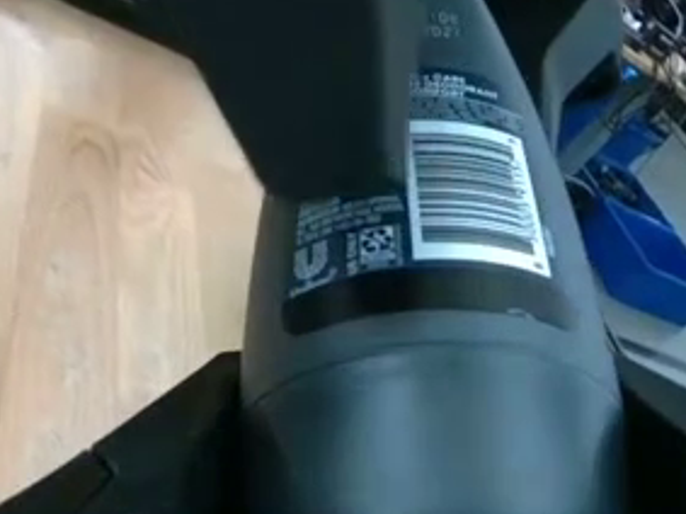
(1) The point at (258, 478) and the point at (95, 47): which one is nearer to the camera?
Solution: The point at (258, 478) is nearer.
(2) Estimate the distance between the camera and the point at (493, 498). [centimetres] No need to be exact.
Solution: About 7 centimetres.
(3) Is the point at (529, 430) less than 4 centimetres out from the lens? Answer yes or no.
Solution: No
